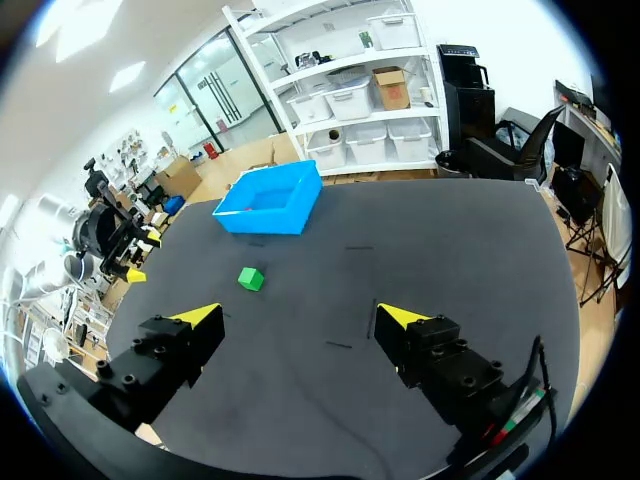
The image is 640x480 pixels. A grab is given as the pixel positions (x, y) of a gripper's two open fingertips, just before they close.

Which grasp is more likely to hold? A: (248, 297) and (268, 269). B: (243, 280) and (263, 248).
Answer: A

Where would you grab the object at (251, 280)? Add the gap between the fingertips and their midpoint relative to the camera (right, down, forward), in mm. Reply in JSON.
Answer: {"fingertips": [[245, 299], [264, 264]], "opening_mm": 76, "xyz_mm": [-95, 87, 368]}

